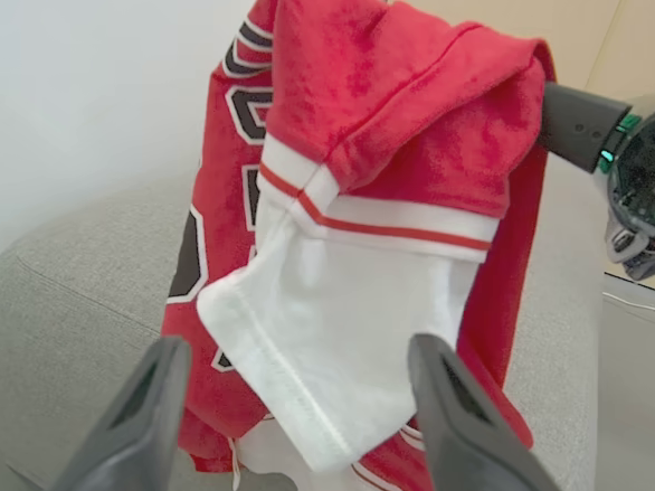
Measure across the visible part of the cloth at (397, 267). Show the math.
Real size ≈ 14.3 cm
Endpoints: (185, 226), (520, 291)
Apparent size = √((520 - 185)² + (291 - 226)²) = 341 px
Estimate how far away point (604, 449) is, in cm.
95.1
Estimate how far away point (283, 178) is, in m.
0.186
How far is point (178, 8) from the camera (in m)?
0.873
